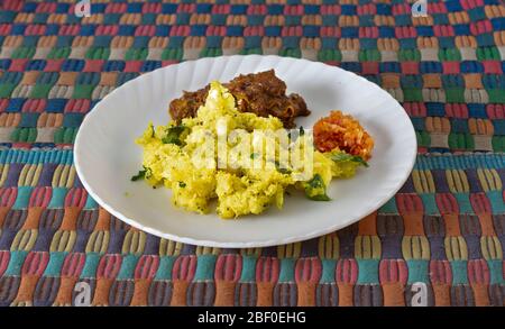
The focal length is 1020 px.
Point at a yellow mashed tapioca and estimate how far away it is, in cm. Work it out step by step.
Pixel: (231, 163)
Edge pixels: (137, 143), (352, 174)
Size in pixels = √((352 − 137)² + (174 − 143)²) = 217 px
Physical size ≈ 16.3 cm
Depth = focal length × physical size ÷ size in pixels = 1020 × 16.3 ÷ 217 = 76.6 cm
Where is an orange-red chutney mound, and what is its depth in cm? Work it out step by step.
Pixel: (342, 135)
Edge pixels: (314, 125), (373, 146)
Size in pixels = √((373 − 314)² + (146 − 125)²) = 63 px
Physical size ≈ 4.9 cm
Depth = focal length × physical size ÷ size in pixels = 1020 × 4.9 ÷ 63 = 79.3 cm
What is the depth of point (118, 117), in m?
0.851
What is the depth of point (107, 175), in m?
0.788
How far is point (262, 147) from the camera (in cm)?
75.9
